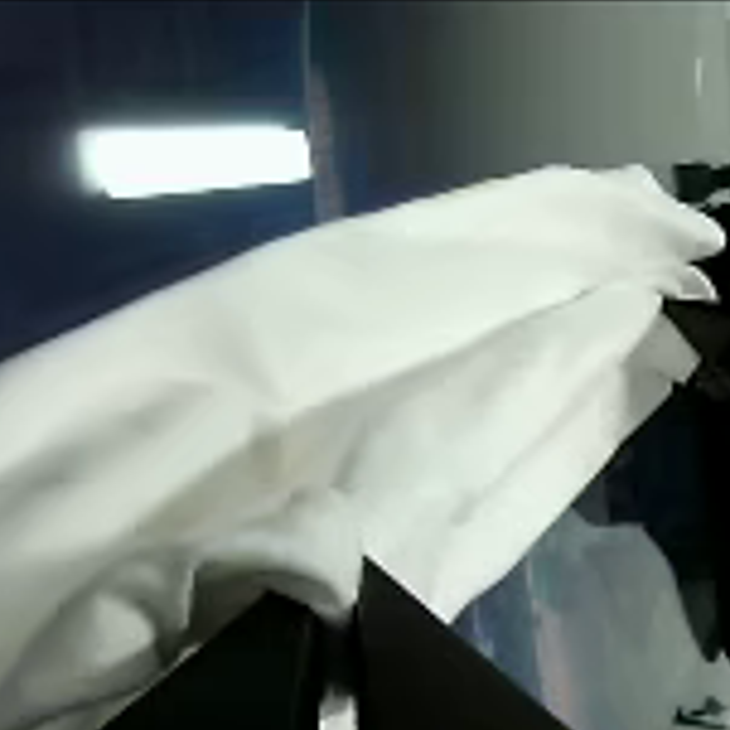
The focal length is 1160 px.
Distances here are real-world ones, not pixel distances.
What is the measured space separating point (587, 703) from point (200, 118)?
16.07 inches

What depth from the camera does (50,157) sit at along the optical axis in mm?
280

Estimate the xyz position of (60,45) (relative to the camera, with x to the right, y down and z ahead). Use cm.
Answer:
(-7.4, -7.8, 28.5)

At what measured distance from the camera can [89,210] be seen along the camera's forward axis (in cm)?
29.1

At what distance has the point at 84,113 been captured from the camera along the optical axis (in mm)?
291

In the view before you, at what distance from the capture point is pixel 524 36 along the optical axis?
558 millimetres

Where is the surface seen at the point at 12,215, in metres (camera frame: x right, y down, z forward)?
(-0.082, -0.035, 0.269)

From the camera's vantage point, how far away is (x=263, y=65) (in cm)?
36.2

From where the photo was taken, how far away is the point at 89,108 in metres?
0.293

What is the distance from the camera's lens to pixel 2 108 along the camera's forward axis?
0.268 meters

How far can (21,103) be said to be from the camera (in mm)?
273

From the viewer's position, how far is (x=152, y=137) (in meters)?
0.314

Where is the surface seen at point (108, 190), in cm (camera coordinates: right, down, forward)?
(-6.6, -4.5, 29.8)
